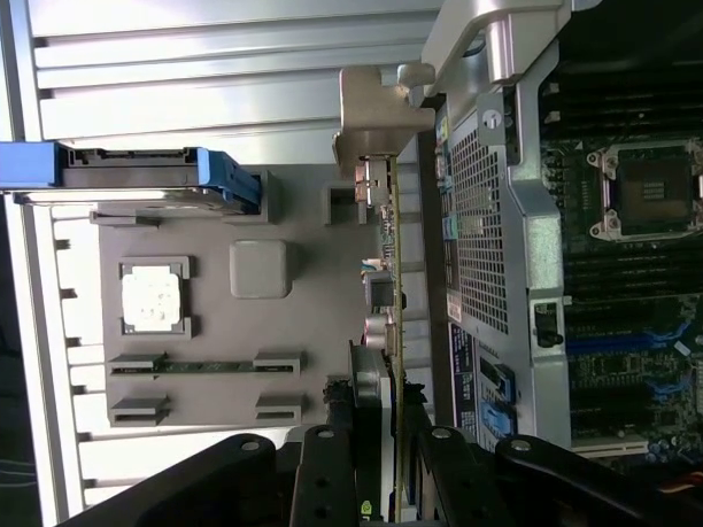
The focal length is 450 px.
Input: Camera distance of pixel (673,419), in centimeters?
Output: 36 cm
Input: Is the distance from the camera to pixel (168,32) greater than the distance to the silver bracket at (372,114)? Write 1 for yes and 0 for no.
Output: 1
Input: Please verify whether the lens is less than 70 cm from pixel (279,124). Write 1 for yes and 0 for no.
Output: 1
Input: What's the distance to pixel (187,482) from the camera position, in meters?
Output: 0.09 m
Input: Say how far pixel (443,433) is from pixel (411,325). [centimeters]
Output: 26 cm
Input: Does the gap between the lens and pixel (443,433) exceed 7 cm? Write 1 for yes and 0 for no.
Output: 1
